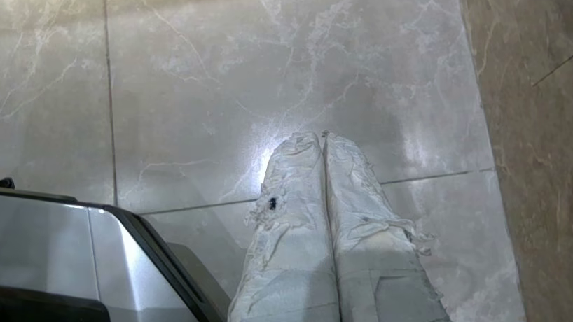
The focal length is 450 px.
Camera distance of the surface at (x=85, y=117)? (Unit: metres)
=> 0.704
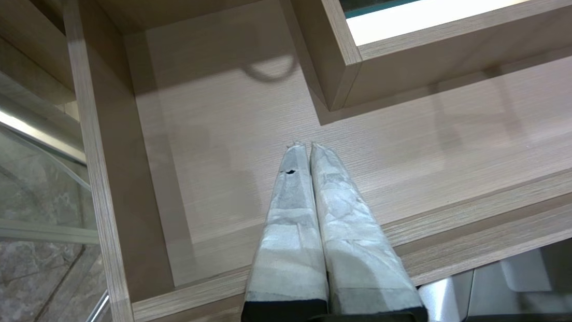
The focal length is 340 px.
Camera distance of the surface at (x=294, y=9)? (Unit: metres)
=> 0.471
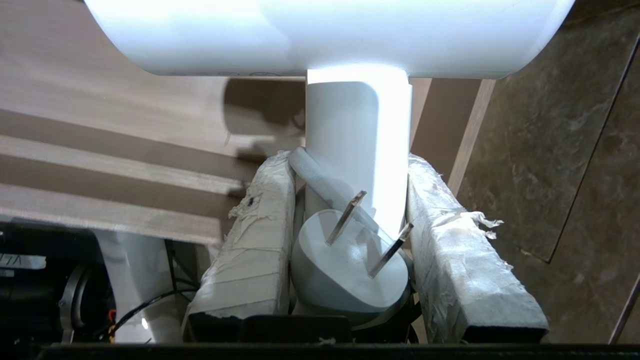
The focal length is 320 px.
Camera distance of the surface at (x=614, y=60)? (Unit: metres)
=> 0.334
